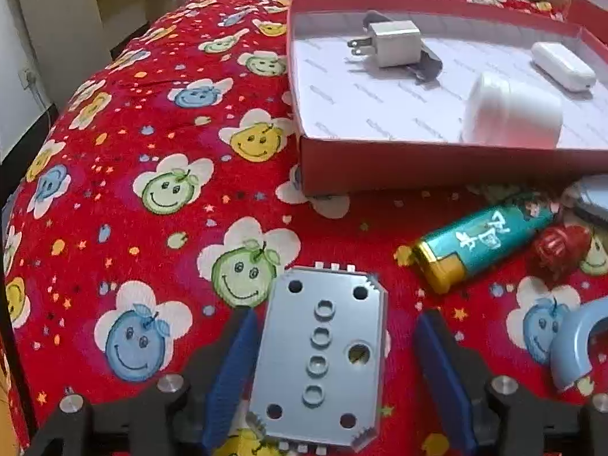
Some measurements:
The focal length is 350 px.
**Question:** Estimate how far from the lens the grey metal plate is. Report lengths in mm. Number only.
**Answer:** 112

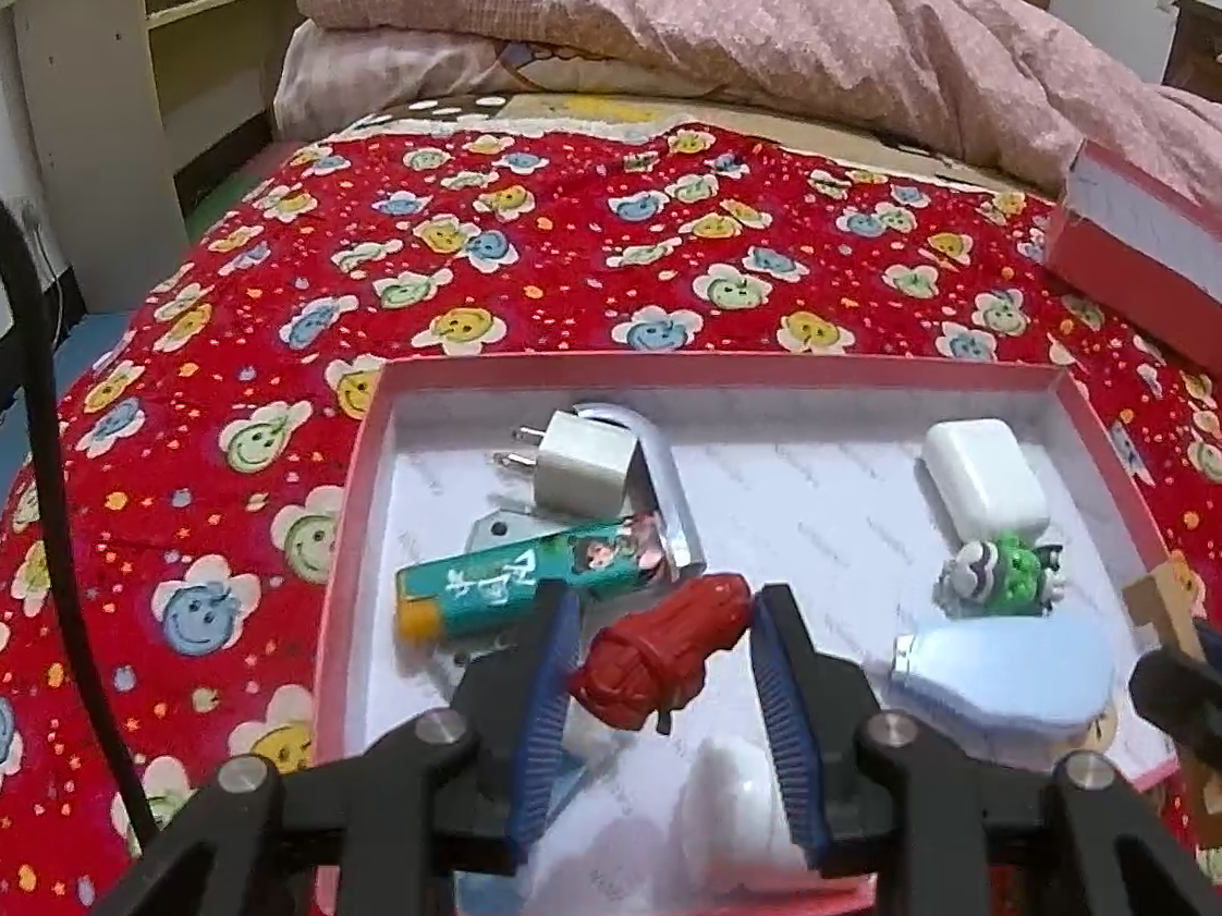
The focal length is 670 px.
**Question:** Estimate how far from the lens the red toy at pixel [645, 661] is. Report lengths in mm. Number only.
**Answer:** 110

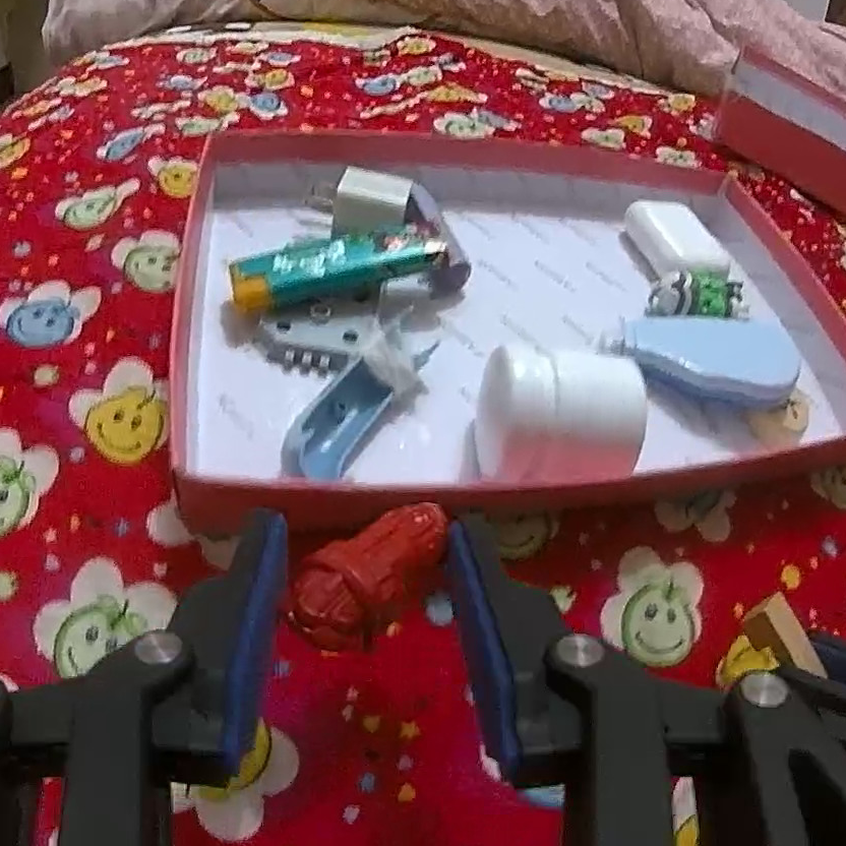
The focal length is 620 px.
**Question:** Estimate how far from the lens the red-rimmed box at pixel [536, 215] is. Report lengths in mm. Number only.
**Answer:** 290

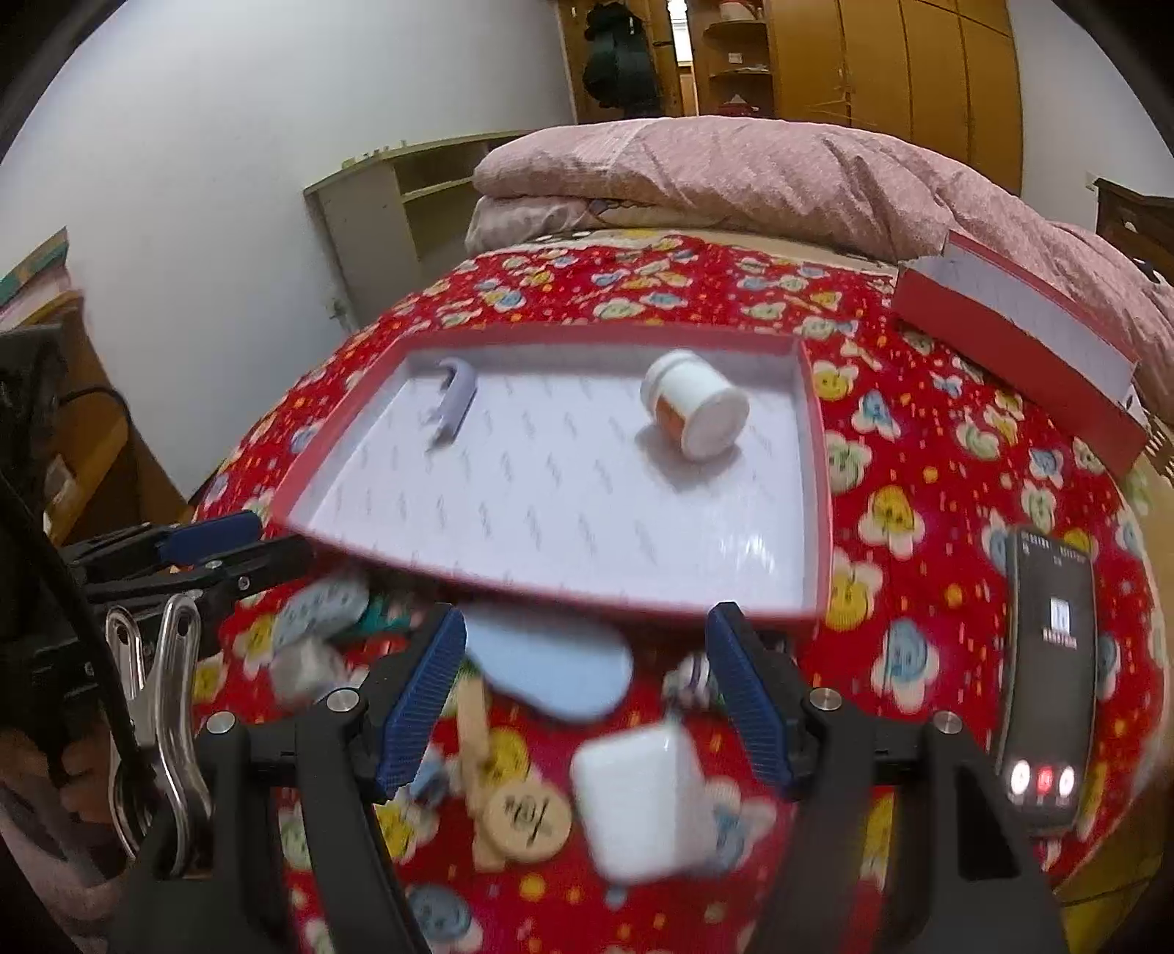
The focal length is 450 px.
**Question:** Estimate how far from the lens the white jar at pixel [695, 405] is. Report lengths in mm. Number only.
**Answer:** 203

